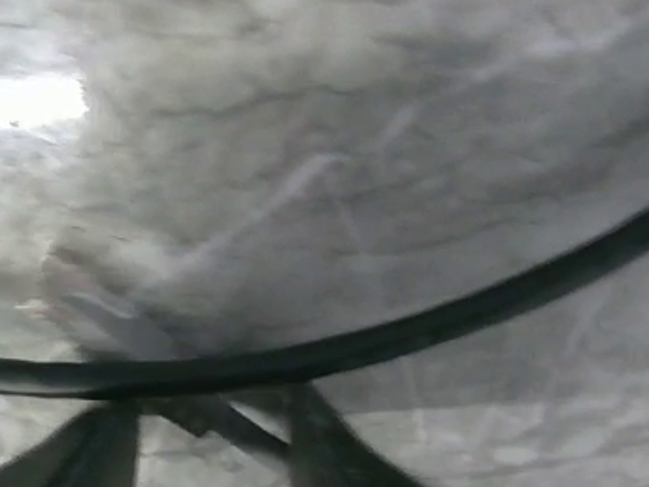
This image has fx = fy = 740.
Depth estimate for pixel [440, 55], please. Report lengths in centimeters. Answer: 11.6
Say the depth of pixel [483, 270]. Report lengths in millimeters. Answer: 137
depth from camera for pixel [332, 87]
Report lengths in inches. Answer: 4.6
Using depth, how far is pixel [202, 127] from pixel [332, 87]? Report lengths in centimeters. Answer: 2.1
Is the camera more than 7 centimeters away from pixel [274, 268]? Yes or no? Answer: yes
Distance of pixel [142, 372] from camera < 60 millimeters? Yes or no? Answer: no
